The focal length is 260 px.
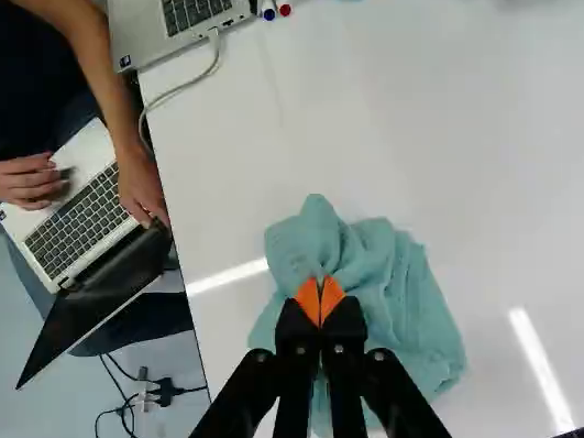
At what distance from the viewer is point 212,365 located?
287mm

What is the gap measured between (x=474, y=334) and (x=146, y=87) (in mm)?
526

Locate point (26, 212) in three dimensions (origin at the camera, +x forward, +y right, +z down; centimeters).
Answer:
(59.1, -55.0, -1.0)

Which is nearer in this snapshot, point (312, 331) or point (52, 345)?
point (312, 331)

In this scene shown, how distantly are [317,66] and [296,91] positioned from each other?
4.3cm

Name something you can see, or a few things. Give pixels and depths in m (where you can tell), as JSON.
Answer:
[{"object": "towel", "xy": [400, 300]}, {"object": "laptop", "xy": [81, 220], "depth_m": 0.572}]

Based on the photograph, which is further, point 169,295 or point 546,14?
point 169,295

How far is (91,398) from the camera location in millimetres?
1209

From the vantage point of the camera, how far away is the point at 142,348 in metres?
1.19

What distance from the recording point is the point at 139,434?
1.11 m

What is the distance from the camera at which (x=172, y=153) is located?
0.38 metres

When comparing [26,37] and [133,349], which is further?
[133,349]

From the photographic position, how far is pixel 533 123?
263 millimetres

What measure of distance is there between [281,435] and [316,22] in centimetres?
44.1

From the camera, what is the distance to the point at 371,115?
316mm

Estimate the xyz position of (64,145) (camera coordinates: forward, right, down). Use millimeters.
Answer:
(585, -460, -146)

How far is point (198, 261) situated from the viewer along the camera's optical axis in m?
0.33

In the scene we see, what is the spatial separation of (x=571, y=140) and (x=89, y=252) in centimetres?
78.6
